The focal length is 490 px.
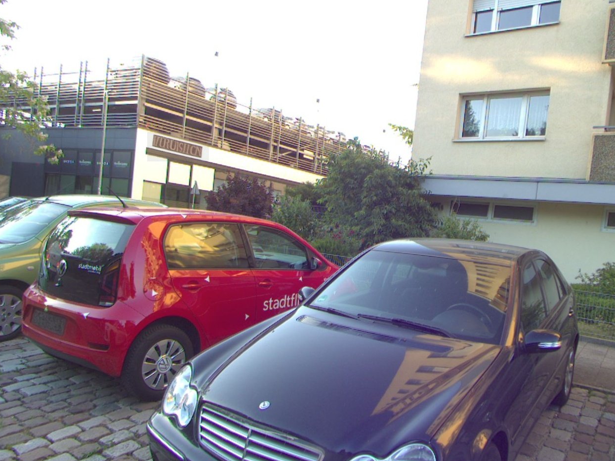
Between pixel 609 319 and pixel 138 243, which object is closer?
pixel 138 243

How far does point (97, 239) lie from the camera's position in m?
4.08

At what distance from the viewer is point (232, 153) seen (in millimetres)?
34496

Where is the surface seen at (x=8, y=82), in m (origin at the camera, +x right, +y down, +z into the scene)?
(-13.48, -6.43, 24.47)

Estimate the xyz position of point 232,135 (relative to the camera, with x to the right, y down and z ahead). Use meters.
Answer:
(-5.84, -7.29, 40.63)

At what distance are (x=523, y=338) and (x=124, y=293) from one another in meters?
2.87

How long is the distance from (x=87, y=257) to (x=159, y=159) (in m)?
27.8

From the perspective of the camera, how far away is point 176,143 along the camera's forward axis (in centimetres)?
3124

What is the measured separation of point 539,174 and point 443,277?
9.66 m

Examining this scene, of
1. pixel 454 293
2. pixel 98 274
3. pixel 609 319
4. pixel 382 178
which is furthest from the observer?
pixel 382 178

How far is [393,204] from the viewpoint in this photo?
1263 cm

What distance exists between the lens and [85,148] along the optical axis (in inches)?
1267

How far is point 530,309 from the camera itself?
3.00 m

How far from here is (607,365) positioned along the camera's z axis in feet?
18.3

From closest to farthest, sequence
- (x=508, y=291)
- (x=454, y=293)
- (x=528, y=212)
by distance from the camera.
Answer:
(x=508, y=291)
(x=454, y=293)
(x=528, y=212)

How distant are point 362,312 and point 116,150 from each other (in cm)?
2976

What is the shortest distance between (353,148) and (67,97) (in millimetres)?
28842

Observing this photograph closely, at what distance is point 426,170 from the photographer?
13.6m

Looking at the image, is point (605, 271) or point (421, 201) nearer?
point (605, 271)

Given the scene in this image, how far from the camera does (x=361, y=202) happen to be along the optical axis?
13.5 m

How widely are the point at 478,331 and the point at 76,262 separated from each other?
124 inches

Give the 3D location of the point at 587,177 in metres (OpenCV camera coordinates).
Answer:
(6.56, -1.21, 10.79)

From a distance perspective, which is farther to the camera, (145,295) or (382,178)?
(382,178)
